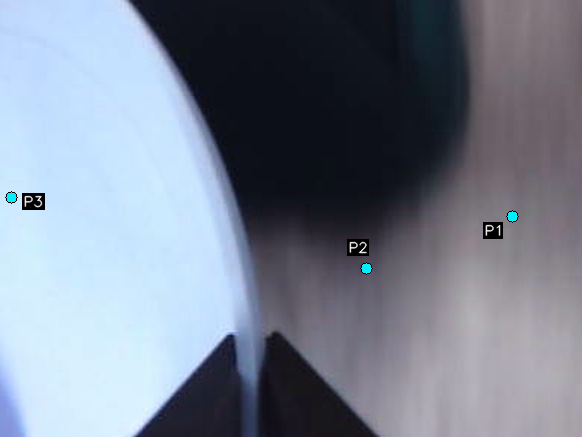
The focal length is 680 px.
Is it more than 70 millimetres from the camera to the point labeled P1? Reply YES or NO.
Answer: YES
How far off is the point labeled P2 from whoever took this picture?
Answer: The z-distance from the camera to the point labeled P2 is 162 millimetres.
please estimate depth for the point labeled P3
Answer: Looking through the camera, the point labeled P3 is about 157 millimetres away.
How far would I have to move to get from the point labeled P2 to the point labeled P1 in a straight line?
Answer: Between the point labeled P2 and the point labeled P1, the distance is 35 millimetres.
